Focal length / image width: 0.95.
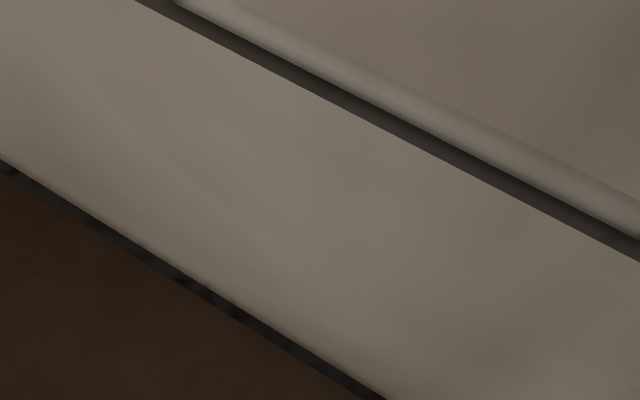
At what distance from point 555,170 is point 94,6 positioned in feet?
0.89

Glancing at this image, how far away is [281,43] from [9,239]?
28.42 inches

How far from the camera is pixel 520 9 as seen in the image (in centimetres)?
19.6

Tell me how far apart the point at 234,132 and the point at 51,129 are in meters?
0.33

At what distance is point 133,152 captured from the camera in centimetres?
54.5

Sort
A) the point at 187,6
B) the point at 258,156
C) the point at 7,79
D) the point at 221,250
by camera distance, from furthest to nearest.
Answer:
the point at 221,250, the point at 7,79, the point at 258,156, the point at 187,6

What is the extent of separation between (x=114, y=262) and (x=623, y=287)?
0.72 metres

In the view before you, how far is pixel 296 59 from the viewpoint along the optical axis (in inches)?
12.06

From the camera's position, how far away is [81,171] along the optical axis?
2.351 ft

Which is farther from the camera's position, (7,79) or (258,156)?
(7,79)

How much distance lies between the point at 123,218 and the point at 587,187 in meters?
0.66

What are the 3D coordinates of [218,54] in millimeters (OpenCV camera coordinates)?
(-54, -77, 324)

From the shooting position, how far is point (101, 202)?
79.6 centimetres

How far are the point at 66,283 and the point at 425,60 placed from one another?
29.19 inches

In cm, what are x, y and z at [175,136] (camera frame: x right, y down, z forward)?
(-10.8, -4.7, 45.6)

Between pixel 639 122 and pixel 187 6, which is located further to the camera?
pixel 187 6

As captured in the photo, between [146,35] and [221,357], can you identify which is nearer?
[146,35]

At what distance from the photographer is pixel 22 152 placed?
816mm

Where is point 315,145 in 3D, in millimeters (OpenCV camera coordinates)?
(-3, -31, 346)

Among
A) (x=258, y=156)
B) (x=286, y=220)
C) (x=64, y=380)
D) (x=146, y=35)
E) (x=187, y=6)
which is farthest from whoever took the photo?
(x=64, y=380)

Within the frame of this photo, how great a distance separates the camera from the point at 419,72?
247 millimetres

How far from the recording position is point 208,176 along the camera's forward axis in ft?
1.60

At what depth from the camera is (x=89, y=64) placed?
1.427 ft
